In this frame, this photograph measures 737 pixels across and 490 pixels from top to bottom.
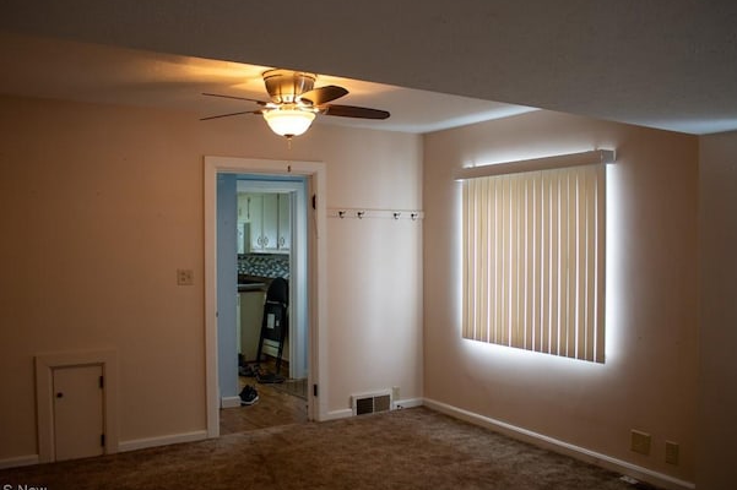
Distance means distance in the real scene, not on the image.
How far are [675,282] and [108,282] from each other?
3561mm

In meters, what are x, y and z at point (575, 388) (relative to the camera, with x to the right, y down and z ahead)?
(1.38, 0.96, 4.01)

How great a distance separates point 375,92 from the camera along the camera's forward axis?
145 inches

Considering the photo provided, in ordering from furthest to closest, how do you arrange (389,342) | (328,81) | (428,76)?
1. (389,342)
2. (328,81)
3. (428,76)

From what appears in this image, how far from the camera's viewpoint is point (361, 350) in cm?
501

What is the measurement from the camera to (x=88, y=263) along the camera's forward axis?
403 centimetres

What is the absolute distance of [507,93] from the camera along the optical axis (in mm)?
2322

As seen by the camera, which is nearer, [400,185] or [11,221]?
[11,221]

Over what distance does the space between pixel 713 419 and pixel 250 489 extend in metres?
2.54

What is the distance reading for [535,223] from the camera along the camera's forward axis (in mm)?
4213

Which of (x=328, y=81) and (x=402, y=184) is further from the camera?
(x=402, y=184)

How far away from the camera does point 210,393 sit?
14.3 ft

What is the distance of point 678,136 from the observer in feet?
11.3

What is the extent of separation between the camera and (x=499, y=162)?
4.55 m

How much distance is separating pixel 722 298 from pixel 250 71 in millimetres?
2695

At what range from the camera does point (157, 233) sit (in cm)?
423

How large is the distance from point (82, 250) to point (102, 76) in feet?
4.09

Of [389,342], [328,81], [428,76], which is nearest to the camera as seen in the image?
[428,76]

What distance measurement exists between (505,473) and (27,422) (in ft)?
9.93

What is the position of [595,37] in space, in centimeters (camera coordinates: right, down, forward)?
(62, -57, 165)

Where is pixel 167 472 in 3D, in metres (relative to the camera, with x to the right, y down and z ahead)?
(-1.25, 1.41, 3.76)

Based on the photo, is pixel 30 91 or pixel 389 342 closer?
pixel 30 91

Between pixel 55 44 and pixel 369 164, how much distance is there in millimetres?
2686
